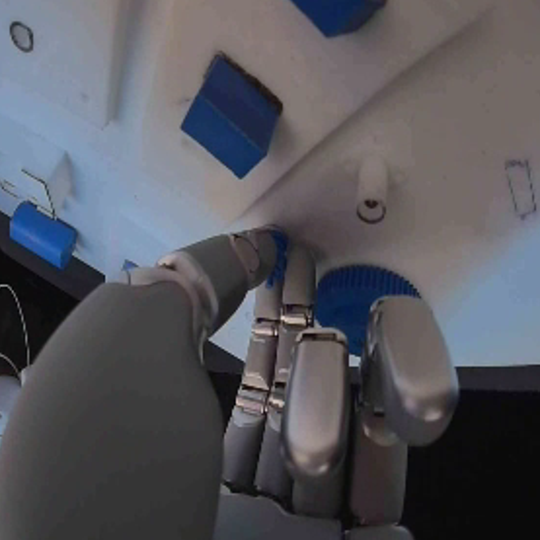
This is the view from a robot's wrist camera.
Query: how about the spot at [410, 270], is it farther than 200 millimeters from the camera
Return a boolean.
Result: false
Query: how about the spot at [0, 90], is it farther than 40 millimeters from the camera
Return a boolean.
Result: true
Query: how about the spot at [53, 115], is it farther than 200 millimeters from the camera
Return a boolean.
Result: false
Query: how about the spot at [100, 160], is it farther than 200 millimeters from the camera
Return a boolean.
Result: false
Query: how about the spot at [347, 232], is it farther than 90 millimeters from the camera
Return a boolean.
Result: true
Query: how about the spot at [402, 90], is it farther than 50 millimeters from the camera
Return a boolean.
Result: true
